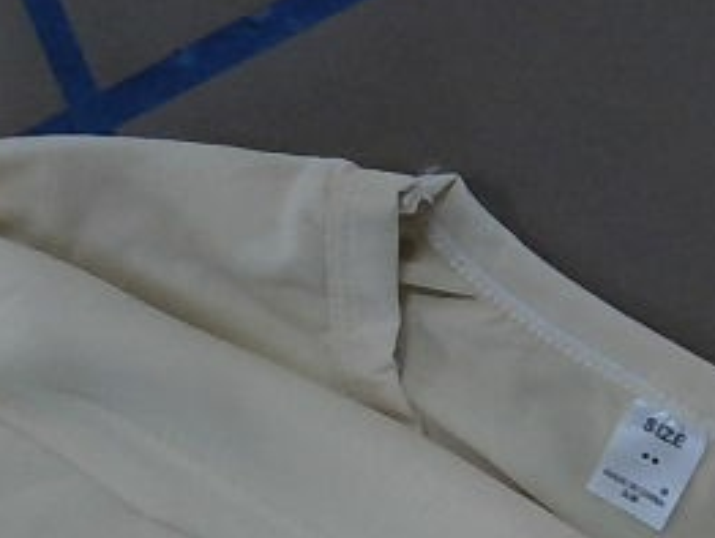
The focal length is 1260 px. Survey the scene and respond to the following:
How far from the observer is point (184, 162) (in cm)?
32.4

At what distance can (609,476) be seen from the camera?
289 millimetres

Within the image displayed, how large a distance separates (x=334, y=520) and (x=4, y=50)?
0.148m

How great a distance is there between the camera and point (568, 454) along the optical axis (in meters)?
0.292

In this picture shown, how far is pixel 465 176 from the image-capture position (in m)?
0.298

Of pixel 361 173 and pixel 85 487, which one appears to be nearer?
pixel 361 173

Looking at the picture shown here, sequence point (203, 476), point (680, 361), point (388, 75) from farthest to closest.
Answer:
point (203, 476) → point (388, 75) → point (680, 361)

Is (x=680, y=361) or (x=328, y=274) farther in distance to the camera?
(x=328, y=274)

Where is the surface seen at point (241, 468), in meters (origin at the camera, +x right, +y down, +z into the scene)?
(-0.028, 0.050, 0.322)

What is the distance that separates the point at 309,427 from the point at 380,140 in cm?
7.2

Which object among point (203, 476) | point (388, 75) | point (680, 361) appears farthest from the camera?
point (203, 476)

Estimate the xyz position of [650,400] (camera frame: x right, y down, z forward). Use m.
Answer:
(0.067, 0.030, 0.283)

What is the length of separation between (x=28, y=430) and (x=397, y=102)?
12.9cm

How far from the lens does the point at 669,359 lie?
0.281 meters

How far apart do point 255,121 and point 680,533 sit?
14.3 centimetres

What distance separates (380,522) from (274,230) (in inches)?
2.97

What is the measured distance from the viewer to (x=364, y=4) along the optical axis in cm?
30.4

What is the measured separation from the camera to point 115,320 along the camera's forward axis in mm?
322

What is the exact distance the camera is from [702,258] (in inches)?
10.89

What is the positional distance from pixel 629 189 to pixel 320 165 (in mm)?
75

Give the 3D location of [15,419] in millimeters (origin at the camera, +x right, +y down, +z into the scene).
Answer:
(-86, 39, 342)

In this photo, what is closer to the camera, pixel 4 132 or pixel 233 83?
pixel 233 83

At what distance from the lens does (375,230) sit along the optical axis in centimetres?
30.3
